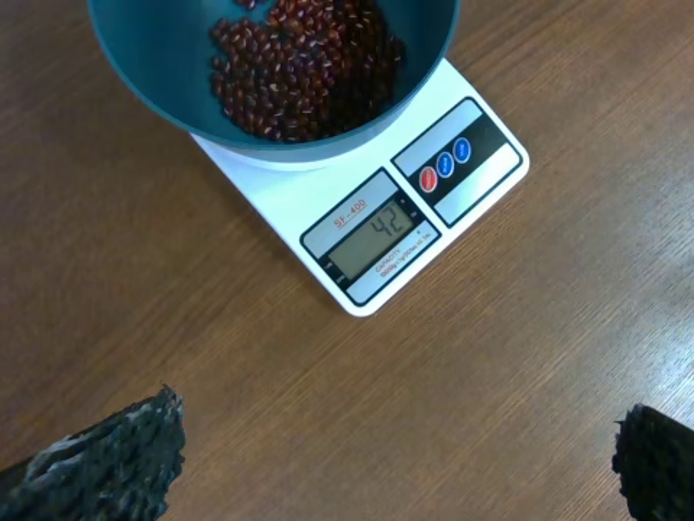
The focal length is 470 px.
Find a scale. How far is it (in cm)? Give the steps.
Position in the image: (367, 214)
Opposite edges: (277, 231), (457, 73)
Size in pixels = sqrt((457 - 277)^2 + (231 - 73)^2) = 240 px
Actual size: about 15.1 cm
Distance from the camera = focal length * actual size / size in pixels = 470 * 15.1 / 240 = 29.6 cm
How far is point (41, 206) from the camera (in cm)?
29.3
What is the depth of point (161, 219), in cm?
29.7
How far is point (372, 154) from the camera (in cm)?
28.8
